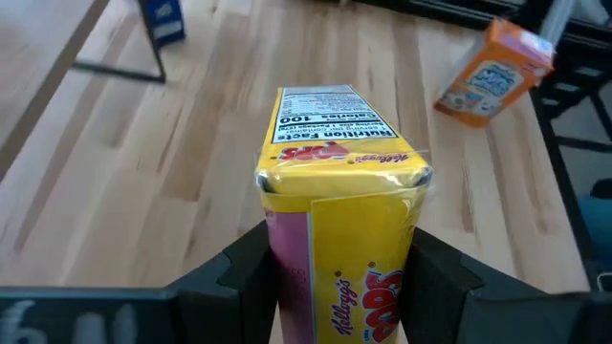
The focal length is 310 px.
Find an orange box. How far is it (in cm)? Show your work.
Location: (492, 71)
Endpoints: (467, 54), (519, 96)
Apparent size = sqrt((519 - 467)^2 + (96 - 54)^2) = 67 px
Actual size: about 7.9 cm
Depth = focal length * actual size / apparent size = 310 * 7.9 / 67 = 36.6 cm
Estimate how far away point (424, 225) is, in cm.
35.2
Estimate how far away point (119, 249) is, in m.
0.282
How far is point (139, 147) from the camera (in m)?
0.328
